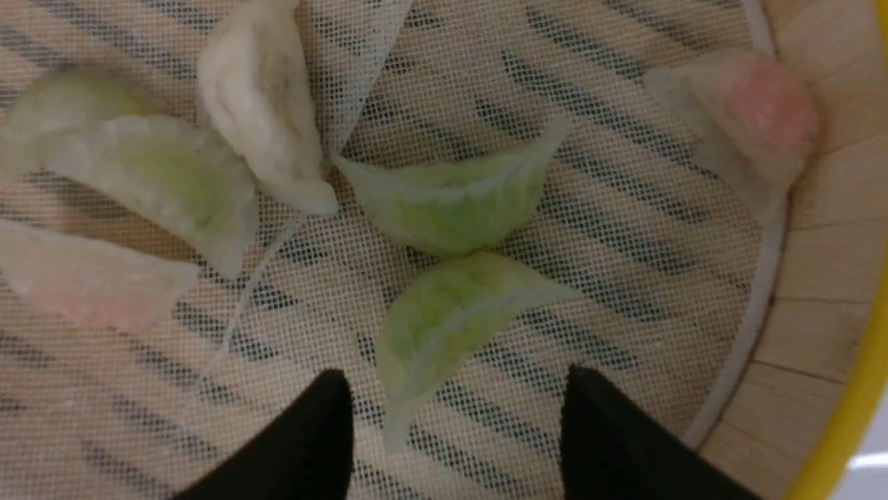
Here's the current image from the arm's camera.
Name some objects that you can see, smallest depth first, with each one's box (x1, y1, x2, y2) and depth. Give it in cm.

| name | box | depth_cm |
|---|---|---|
| white dumpling | [198, 0, 339, 215] | 14.5 |
| green dumpling | [47, 115, 259, 278] | 14.6 |
| pink dumpling | [691, 49, 820, 179] | 14.9 |
| green dumpling | [375, 251, 583, 453] | 14.9 |
| green dumpling | [0, 66, 165, 181] | 15.1 |
| green dumpling | [331, 118, 570, 257] | 15.1 |
| beige mesh cloth | [0, 0, 783, 500] | 16.1 |

